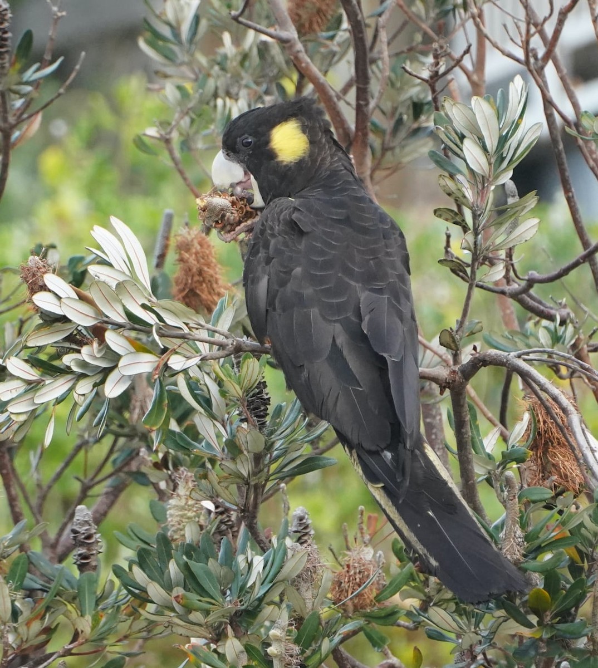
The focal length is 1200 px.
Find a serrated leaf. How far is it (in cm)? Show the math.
Location: (133, 251)
Opposite edges: (113, 216), (150, 293)
Size in pixels = √((150 - 113)² + (293 - 216)²) = 85 px
Physical size ≈ 8.2 cm
Distance = focal length · physical size / size in pixels = 1200 · 8.2 / 85 = 115.8 cm
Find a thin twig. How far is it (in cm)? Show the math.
Location: (55, 94)
Opposite edges: (15, 124), (84, 57)
Size in pixels = √((84 - 15)² + (124 - 57)²) = 96 px
Physical size ≈ 11.5 cm
Distance = focal length · physical size / size in pixels = 1200 · 11.5 / 96 = 143.8 cm
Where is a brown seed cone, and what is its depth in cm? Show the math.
Location: (552, 452)
Opposite edges: (534, 397), (560, 487)
Size in pixels = √((560 - 534)² + (487 - 397)²) = 94 px
Physical size ≈ 8.9 cm
Distance = focal length · physical size / size in pixels = 1200 · 8.9 / 94 = 113.6 cm
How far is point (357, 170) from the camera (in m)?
1.521
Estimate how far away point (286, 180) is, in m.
1.510
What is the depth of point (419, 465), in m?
1.188
